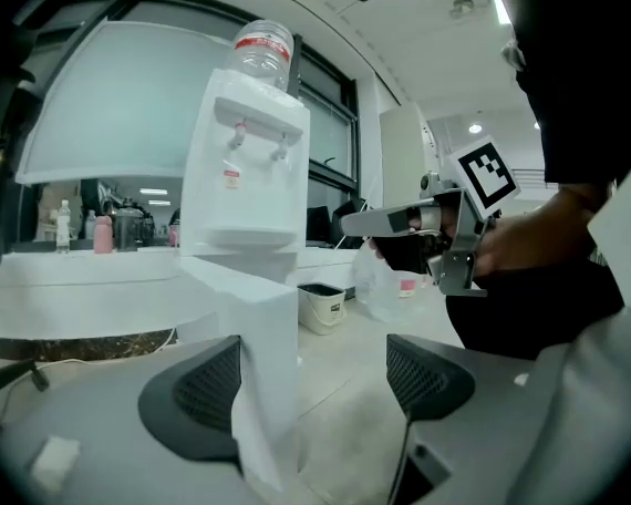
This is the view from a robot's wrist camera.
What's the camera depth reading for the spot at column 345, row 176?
The depth is 1.54 metres.
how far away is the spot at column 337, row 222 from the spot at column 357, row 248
Estimated: 0.27 metres.
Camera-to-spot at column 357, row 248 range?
Depth: 1.32 metres.
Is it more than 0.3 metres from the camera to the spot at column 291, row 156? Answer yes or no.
yes
